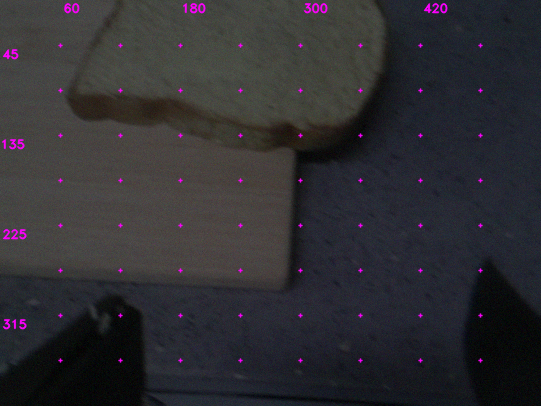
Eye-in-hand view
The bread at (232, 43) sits 10.7 inches from the camera.
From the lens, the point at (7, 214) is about 9.8 inches away.
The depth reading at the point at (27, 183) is 10.1 inches.
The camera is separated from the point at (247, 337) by 9.5 inches.
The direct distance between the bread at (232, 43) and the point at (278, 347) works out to 5.8 inches.
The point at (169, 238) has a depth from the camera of 9.6 inches.
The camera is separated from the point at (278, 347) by 9.4 inches.
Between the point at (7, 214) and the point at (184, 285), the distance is 3.3 inches.
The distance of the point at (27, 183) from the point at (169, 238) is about 2.8 inches.
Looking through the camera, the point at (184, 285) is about 9.9 inches away.
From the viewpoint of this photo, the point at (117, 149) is 10.4 inches away.
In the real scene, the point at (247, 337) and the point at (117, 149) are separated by 4.2 inches, point to point.
